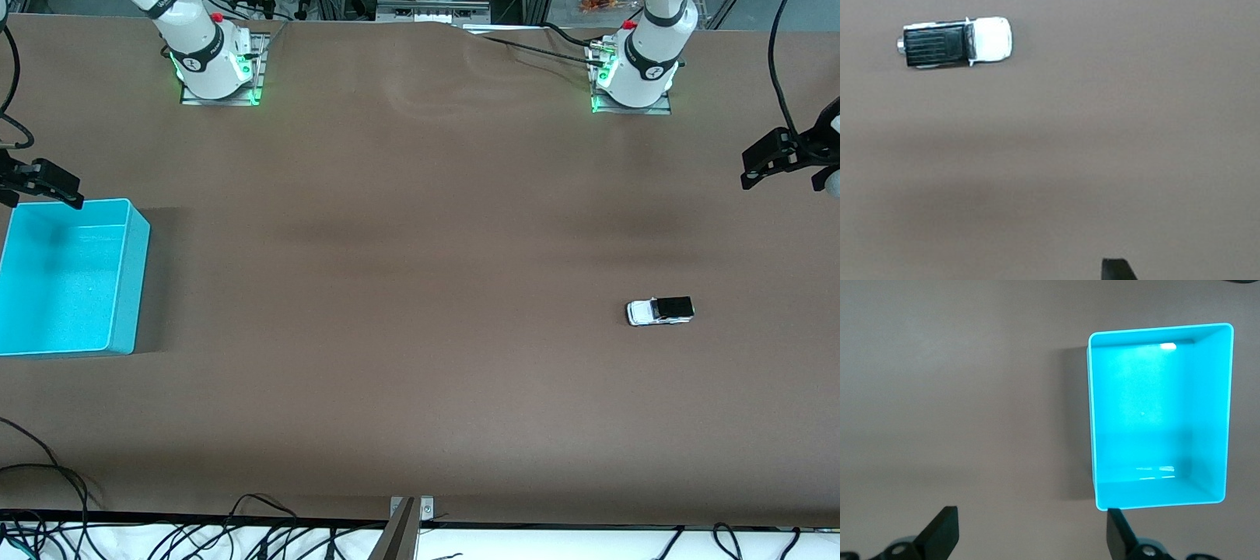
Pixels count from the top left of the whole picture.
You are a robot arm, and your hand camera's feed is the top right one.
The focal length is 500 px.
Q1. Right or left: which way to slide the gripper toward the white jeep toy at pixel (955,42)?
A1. left

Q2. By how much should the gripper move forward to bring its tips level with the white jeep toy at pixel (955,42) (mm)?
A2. around 418mm

